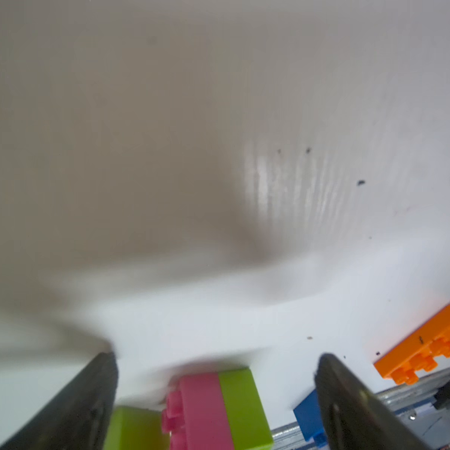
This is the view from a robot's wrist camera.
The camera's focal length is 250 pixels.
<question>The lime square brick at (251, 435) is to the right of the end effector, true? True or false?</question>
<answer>true</answer>
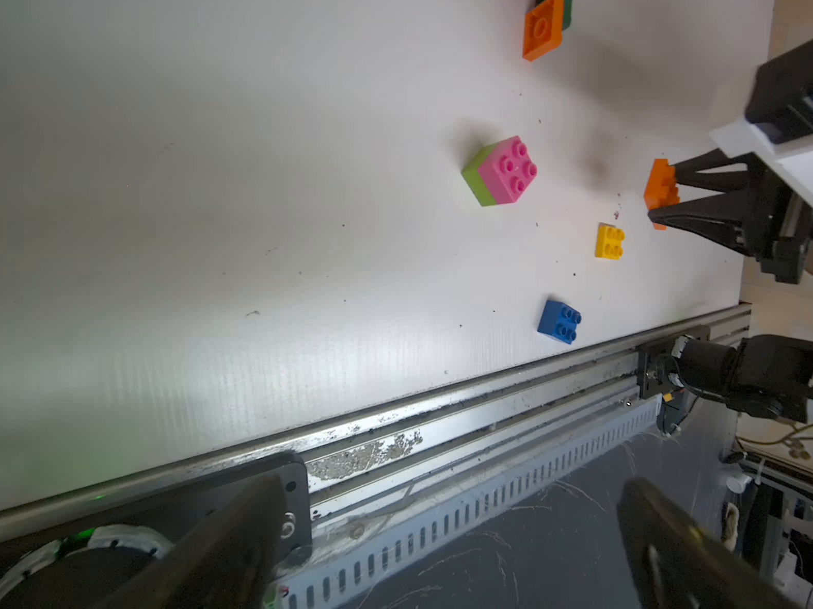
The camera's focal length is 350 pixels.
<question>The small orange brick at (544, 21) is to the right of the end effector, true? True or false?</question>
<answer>true</answer>
